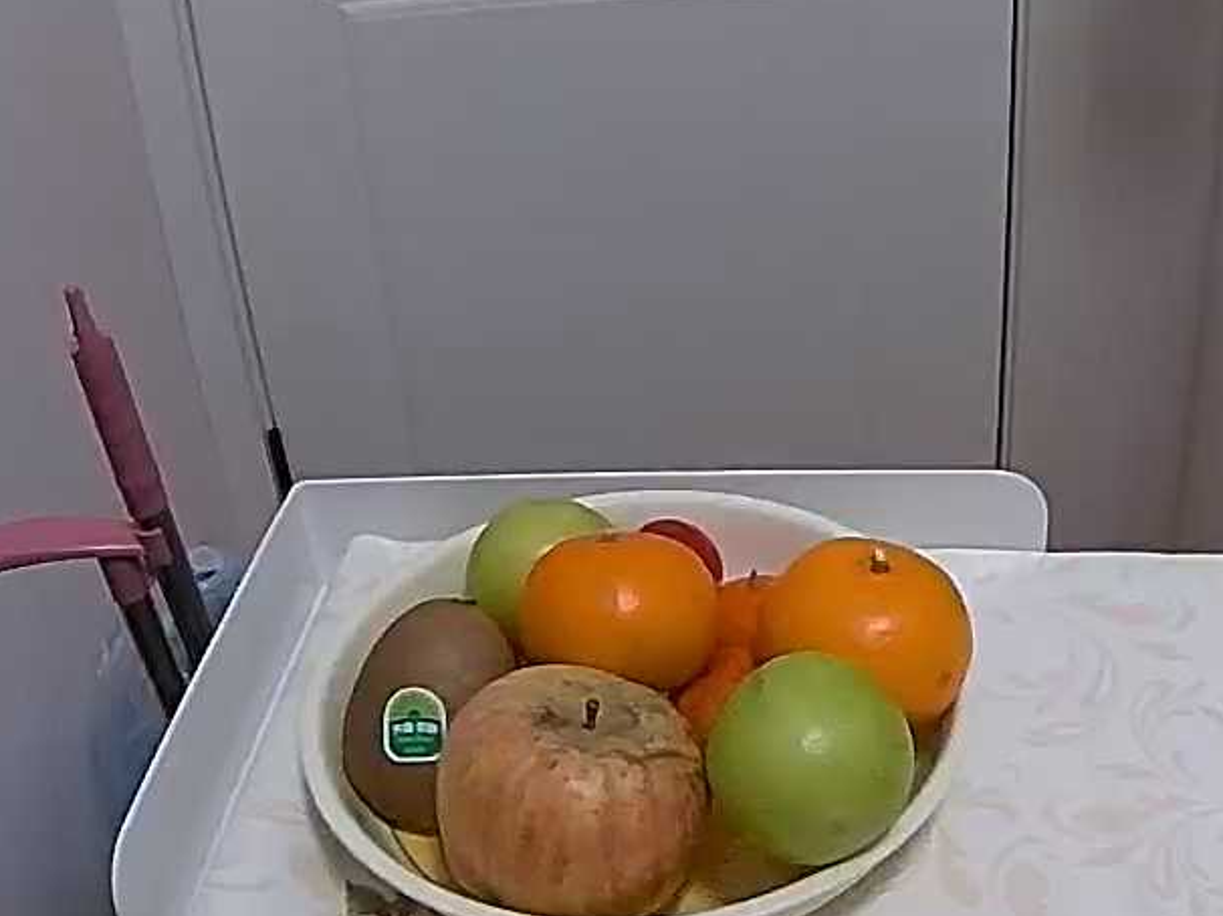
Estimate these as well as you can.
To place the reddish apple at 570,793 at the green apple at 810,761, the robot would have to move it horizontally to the right in the image.
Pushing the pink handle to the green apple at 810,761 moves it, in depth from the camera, closer
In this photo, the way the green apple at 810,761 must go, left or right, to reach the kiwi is left.
